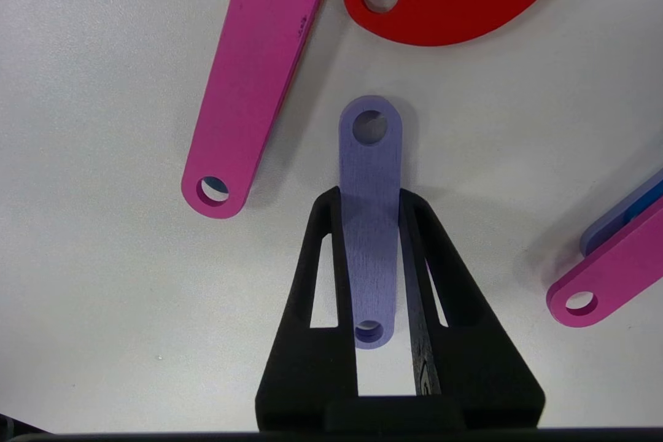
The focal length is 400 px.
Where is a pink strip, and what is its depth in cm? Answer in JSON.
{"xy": [247, 104], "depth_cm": 10.7}
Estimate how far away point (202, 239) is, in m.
0.138
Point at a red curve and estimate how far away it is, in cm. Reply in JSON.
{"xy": [436, 21], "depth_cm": 10.0}
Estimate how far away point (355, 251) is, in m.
0.120
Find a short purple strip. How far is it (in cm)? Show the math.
Pixel: (370, 245)
Opposite edges: (370, 96), (370, 349)
Span in pixels = 349 − 96 = 253 px
Physical span ≈ 8.1 cm
Distance from the camera = focal length × physical span / span in pixels = 400 × 8.1 / 253 = 12.8 cm
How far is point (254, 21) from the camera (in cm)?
9.8
